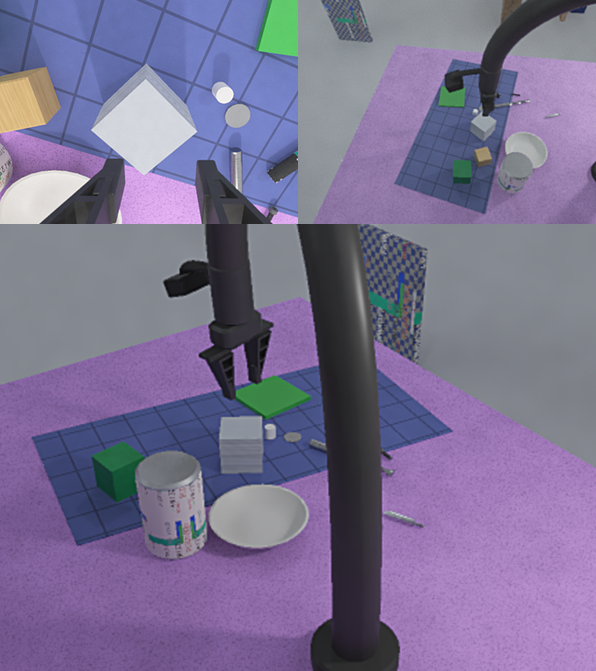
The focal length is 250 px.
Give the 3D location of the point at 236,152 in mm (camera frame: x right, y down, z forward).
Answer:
(85, 40, 245)

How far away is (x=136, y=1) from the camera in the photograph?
0.672ft

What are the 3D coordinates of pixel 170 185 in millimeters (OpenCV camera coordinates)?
(24, 80, 275)

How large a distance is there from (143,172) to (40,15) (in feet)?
0.497

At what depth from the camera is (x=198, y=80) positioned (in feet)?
0.752

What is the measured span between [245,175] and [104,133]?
0.167 metres

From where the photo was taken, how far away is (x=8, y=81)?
0.624 ft

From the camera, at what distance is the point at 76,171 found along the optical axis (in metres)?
0.267

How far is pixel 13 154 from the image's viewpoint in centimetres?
25.9

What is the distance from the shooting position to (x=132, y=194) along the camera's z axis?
279 mm

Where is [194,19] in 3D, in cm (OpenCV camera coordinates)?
(3.8, -7.8, 21.0)

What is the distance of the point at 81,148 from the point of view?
0.837ft

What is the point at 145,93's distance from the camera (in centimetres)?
17.6

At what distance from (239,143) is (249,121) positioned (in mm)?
25

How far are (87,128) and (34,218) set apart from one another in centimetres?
12.4

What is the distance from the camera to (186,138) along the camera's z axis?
18.9 cm
